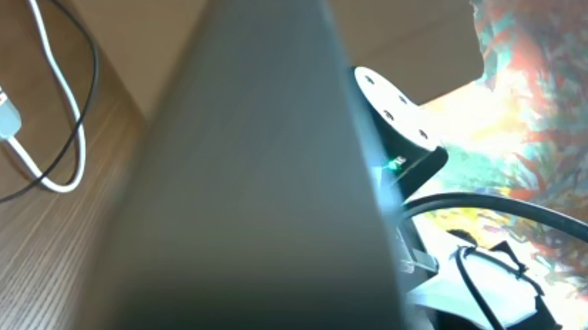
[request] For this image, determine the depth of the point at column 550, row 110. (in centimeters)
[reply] It's 266.1 cm away.
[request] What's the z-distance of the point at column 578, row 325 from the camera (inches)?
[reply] It's 129.3 in away.
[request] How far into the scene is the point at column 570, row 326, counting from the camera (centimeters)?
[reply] The camera is 329.0 cm from the point at column 570, row 326.
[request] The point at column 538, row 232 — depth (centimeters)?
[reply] About 295.1 cm.
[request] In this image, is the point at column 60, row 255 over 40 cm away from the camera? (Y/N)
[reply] Y
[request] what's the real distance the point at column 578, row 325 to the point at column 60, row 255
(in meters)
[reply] approx 3.730 m
